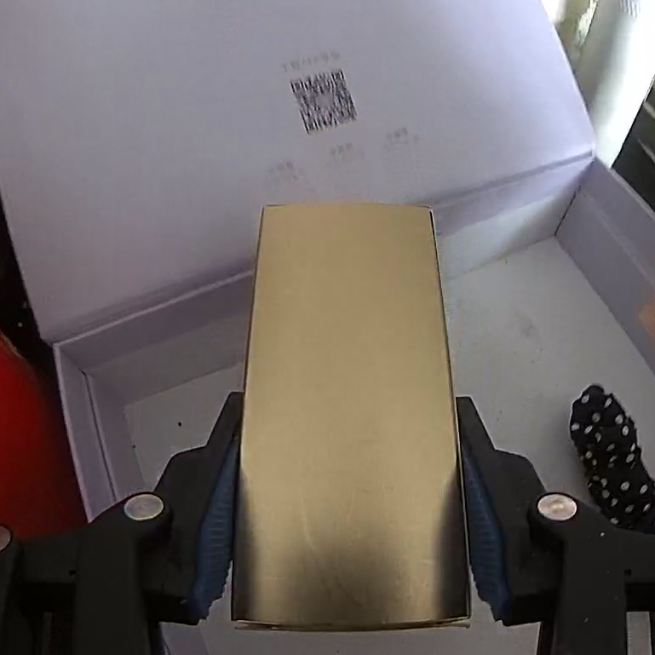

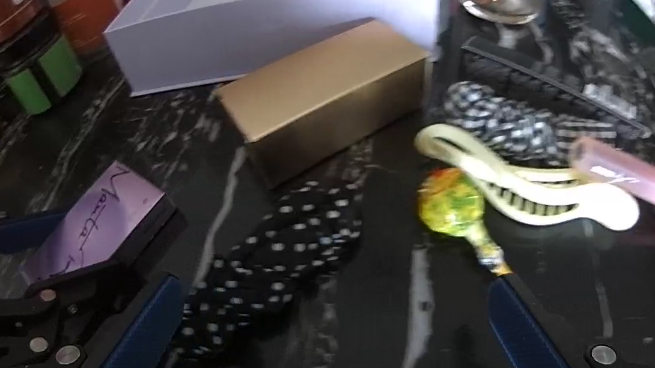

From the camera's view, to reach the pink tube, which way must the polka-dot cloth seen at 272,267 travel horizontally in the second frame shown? right
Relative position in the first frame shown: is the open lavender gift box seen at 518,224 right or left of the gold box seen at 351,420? right
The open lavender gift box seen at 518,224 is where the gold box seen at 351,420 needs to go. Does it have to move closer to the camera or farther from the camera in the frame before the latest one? farther
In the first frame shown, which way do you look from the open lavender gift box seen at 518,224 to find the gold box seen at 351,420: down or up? down
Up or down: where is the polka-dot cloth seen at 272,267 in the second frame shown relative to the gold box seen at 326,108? down
